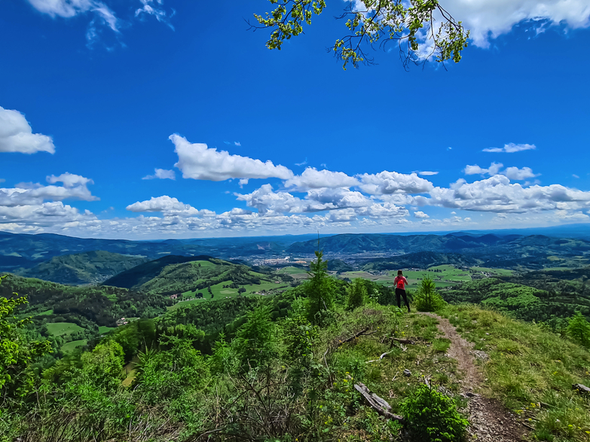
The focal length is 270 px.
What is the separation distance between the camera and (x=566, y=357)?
844 cm

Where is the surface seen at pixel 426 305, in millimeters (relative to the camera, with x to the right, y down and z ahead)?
(8572, 5491, 17007)

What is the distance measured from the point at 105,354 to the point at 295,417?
144ft

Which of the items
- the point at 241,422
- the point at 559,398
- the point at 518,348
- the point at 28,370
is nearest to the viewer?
the point at 241,422

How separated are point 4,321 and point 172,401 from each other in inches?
310

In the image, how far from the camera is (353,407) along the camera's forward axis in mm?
6674

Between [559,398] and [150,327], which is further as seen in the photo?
[150,327]

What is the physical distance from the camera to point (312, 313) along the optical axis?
18.5 metres

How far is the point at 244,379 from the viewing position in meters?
5.50

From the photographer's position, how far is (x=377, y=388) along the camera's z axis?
7.53m

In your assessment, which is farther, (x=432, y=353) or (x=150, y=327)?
(x=150, y=327)

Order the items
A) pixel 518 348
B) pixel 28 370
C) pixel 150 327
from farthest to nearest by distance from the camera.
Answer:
pixel 150 327 > pixel 28 370 > pixel 518 348

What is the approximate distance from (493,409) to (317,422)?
4547 millimetres

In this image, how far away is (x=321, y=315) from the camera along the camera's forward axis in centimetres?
1186

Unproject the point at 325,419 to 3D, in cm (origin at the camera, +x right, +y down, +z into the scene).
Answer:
(66, 405, 550)

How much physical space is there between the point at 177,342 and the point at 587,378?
30113 mm

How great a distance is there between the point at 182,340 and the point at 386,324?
82.9 feet

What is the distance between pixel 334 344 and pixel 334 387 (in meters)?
4.01

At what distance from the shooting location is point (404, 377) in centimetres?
815

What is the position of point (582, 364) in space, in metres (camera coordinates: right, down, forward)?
(9.09, 4.53, 8.08)

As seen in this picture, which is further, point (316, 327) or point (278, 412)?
point (316, 327)

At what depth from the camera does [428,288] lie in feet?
56.9

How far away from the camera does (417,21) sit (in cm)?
499
